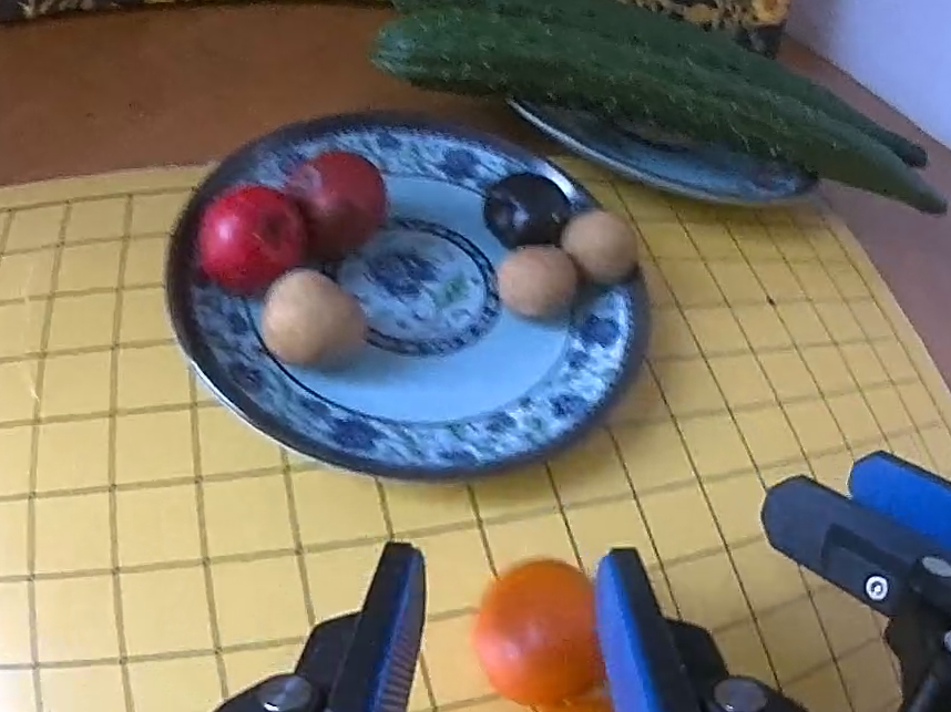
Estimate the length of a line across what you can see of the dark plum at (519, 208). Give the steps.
Actual span ≈ 2.8 cm
Edge pixels: (486, 191), (563, 231)
Span in pixels = √((563 − 486)² + (231 − 191)²) = 87 px
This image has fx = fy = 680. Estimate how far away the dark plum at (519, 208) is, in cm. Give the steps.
Distance = focal length × actual span ÷ span in pixels = 680 × 2.8 ÷ 87 = 21.9 cm
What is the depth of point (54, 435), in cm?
15.3
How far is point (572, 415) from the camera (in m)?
0.186
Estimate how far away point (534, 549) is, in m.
0.174
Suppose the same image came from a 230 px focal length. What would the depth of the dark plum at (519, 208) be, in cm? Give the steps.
Distance = focal length × actual span ÷ span in pixels = 230 × 2.8 ÷ 87 = 7.4 cm
